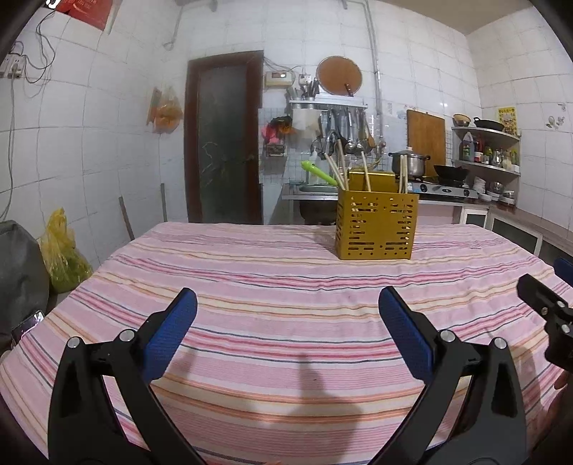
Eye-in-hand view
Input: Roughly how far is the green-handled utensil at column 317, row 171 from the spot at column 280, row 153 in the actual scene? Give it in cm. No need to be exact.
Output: roughly 114 cm
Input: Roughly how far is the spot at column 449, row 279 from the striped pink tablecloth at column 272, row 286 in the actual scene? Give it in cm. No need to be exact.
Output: roughly 30 cm
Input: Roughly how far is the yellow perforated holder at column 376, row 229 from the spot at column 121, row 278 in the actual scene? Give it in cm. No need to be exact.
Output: roughly 45 cm
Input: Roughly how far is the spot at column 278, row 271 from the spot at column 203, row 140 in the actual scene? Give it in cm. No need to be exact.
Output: roughly 160 cm
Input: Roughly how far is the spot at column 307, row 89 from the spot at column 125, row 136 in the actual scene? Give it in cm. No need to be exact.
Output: roughly 135 cm
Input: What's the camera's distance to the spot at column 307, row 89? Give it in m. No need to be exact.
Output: roughly 1.42 m
